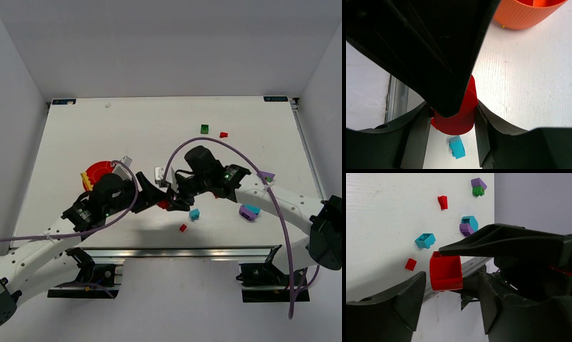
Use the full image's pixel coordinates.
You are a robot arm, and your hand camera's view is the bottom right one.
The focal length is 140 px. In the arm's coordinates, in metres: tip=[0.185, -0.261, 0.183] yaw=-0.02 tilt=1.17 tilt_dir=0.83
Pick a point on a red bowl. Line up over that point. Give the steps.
Red bowl: pixel (446, 273)
Going straight down, the gripper lands at: (451, 274)
Error right in the picture ≈ -0.008 m
Error up in the picture ≈ 0.002 m
Picture right, in the arm's axes = (cos(yaw), sin(yaw)) = (cos(-0.02), sin(-0.02)) = (1.000, -0.020)
Picture up, in the arm's axes = (-sin(yaw), cos(yaw)) = (0.020, 1.000)
Move = error right * picture right + error up * picture up = -0.008 * (1.000, -0.020) + 0.002 * (0.020, 1.000) = (-0.008, 0.002) m
Goal = tip + move = (0.185, -0.261) + (-0.008, 0.002) = (0.177, -0.259) m
Distance to move = sqrt((-0.008)^2 + 0.002^2) = 0.008 m
Lined up already (within 0.02 m)? 0.008 < 0.02, so yes
